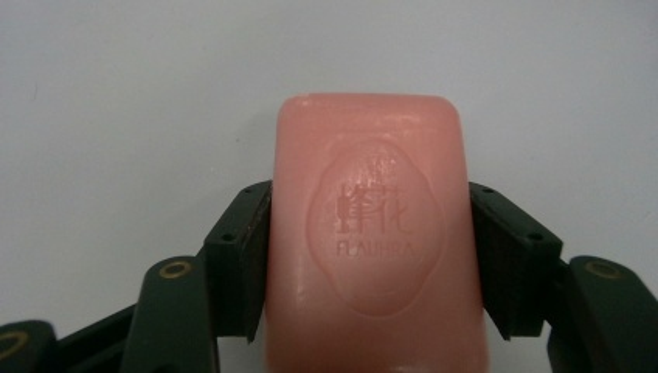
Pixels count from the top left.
Which of the two, the point at (516, 160) or the soap @ (376, 233), is further from the camera?
A) the soap @ (376, 233)
B) the point at (516, 160)
B
how far away is the soap @ (376, 233) from the point at (516, 160)
A) 15.9 centimeters
B) 1.6 centimeters
C) 7.4 centimeters
D) 3.5 centimeters
C
closest to cam between the point at (537, 41) and the point at (332, 302)?
A) the point at (537, 41)
B) the point at (332, 302)
B
Range to the point at (121, 247)?
A) 10.9 centimeters
B) 5.9 centimeters
A
Is the point at (34, 149) less than 5.6 centimeters away from where the picture was taken?
A) No
B) Yes
A
